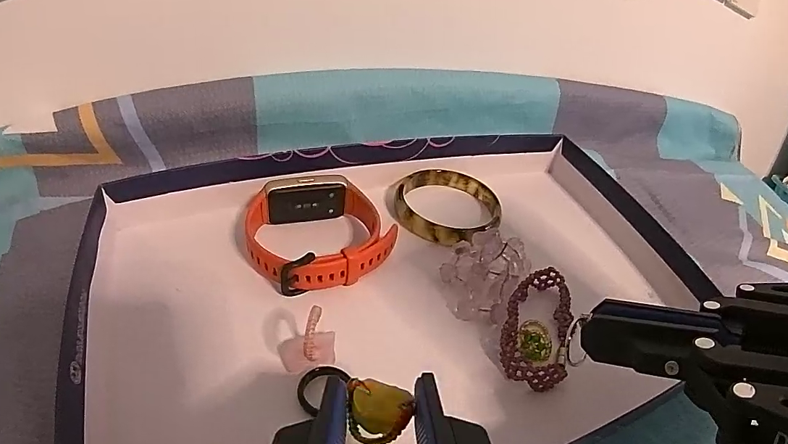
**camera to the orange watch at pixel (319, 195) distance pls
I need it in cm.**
approximately 22.3 cm

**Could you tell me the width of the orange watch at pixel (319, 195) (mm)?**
approximately 67 mm

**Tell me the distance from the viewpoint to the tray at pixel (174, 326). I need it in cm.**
approximately 17.6 cm

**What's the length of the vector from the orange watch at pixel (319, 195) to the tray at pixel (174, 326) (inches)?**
approximately 3.8 in

